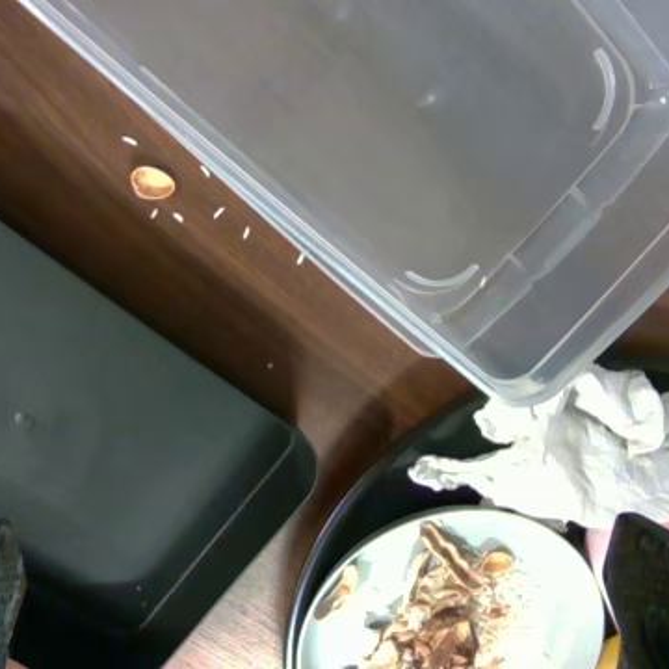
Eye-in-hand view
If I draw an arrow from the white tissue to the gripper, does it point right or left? left
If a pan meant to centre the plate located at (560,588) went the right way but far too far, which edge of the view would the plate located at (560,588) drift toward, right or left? left
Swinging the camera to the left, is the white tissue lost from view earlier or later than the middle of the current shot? earlier
